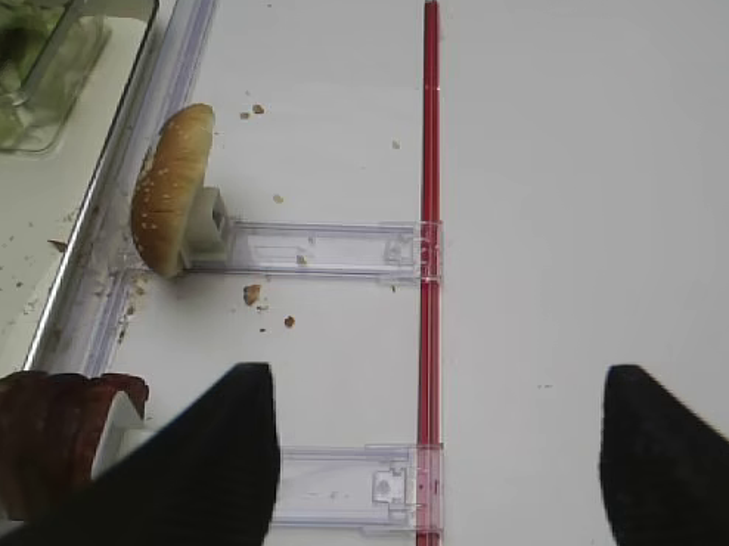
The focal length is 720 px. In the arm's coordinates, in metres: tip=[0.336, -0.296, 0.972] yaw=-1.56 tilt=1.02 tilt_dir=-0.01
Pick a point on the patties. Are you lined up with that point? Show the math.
Patties: pixel (47, 436)
Spot straight below the gripper: below the image
Offset right in the image ≈ -0.142 m
Offset up in the image ≈ 0.056 m
Image right, in the arm's axes = (cos(yaw), sin(yaw)) = (cos(-1.56), sin(-1.56)) = (0.011, -1.000)
Image up, in the arm's axes = (-sin(yaw), cos(yaw)) = (1.000, 0.011)
Move = offset right × image right + offset up × image up = -0.142 × (0.011, -1.000) + 0.056 × (1.000, 0.011) = (0.054, 0.143) m
Target = tip + move = (0.336, -0.296) + (0.054, 0.143) = (0.390, -0.153) m
Distance to move = √(0.054² + 0.143²) = 0.153 m
Lined up (within 0.02 m)? 0.153 ≥ 0.02, so no
